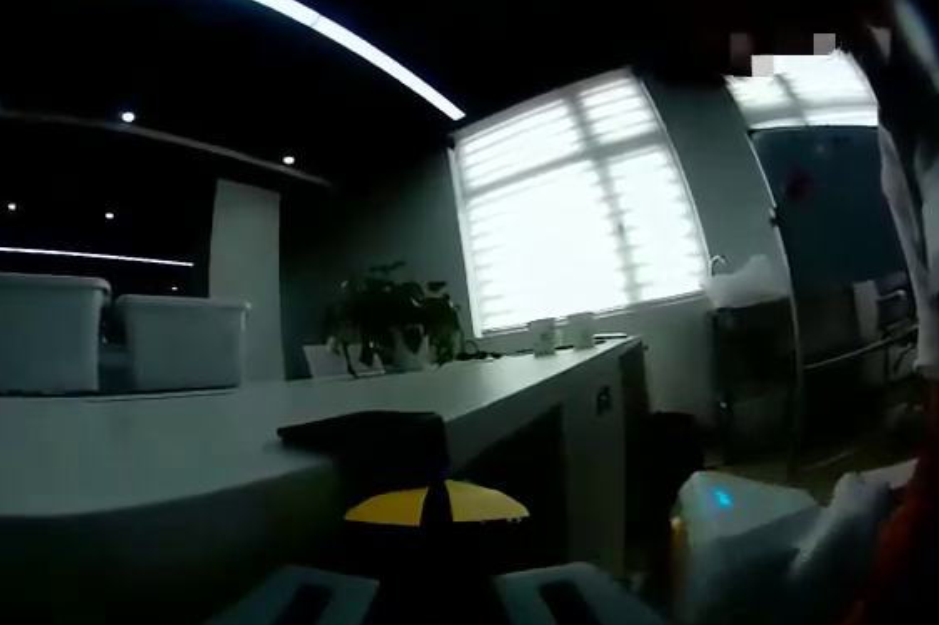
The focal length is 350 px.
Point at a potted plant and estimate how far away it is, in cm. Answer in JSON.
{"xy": [383, 315], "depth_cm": 99.5}
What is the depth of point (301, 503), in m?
0.084
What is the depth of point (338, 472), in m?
0.097
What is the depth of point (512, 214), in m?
2.590
